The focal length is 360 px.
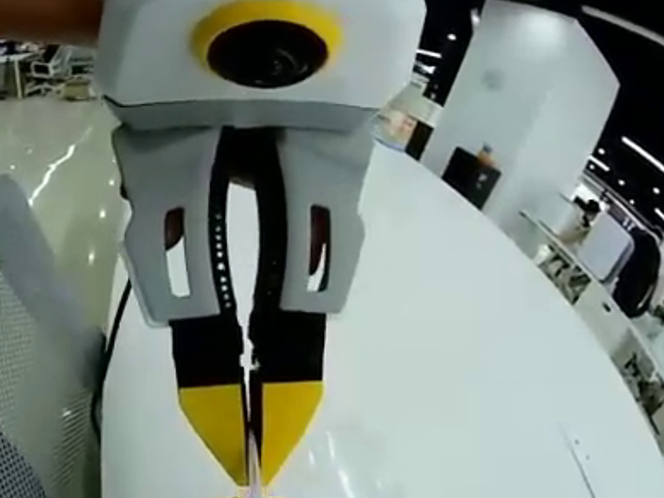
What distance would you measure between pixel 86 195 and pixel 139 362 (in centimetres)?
221.4

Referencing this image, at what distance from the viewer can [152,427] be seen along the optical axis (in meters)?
0.213

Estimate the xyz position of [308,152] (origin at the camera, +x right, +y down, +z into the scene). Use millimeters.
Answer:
(-7, -33, 123)

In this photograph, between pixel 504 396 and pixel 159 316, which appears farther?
pixel 504 396

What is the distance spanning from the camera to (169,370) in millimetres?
261

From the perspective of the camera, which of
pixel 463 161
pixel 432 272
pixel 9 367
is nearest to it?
pixel 9 367

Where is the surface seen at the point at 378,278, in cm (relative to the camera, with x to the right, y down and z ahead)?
(6.8, 4.2, 53.5)

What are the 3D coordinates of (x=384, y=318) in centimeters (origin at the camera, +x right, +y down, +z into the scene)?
(6.8, 8.5, 45.5)

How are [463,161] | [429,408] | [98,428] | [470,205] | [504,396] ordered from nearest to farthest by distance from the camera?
[98,428] < [429,408] < [504,396] < [470,205] < [463,161]

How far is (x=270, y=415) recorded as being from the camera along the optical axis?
0.127 m

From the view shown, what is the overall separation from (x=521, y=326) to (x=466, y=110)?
2118 mm

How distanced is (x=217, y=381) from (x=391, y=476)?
22.0 centimetres

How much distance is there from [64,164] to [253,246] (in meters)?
2.642

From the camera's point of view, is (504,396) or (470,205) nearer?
(504,396)

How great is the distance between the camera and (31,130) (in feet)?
8.574

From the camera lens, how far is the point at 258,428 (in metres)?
0.127

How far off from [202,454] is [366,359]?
207mm

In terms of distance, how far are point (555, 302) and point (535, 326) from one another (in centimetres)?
33.0

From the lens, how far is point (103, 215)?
180.4 cm

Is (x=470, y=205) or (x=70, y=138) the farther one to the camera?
(x=70, y=138)

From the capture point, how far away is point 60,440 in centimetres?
17.3

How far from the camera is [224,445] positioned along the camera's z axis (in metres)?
0.122

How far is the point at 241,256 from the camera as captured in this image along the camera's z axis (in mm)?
440
